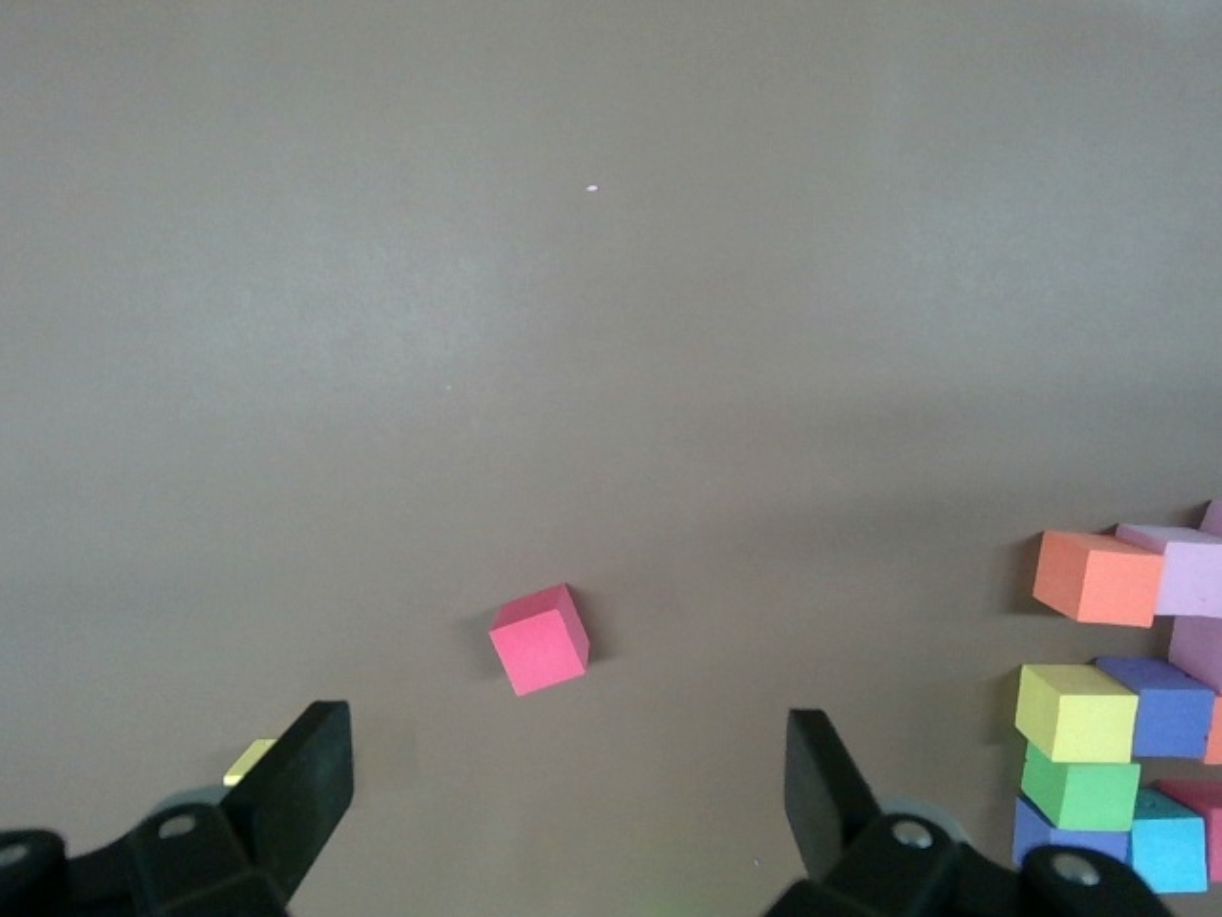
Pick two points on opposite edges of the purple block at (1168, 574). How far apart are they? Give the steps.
Physical span ≈ 7.0 cm
Opposite edges: (1168, 528), (1168, 614)
Span in pixels = 614 - 528 = 86 px
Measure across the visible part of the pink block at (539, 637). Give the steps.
Physical span ≈ 7.7 cm
Opposite edges: (525, 596), (555, 683)
Span in pixels = sqrt((555 - 525)^2 + (683 - 596)^2) = 92 px
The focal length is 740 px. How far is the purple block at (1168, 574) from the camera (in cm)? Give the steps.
Depth = focal length * physical span / span in pixels = 740 * 7.0 / 86 = 60.2 cm
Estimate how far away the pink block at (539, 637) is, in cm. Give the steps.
Depth = focal length * physical span / span in pixels = 740 * 7.7 / 92 = 61.9 cm
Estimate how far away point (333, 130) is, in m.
0.584
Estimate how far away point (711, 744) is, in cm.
66.2
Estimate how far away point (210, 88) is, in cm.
57.9
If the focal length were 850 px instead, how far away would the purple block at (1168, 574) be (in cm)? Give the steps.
Depth = focal length * physical span / span in pixels = 850 * 7.0 / 86 = 69.2 cm
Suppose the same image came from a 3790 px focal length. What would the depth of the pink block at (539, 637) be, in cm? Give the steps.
Depth = focal length * physical span / span in pixels = 3790 * 7.7 / 92 = 317.2 cm
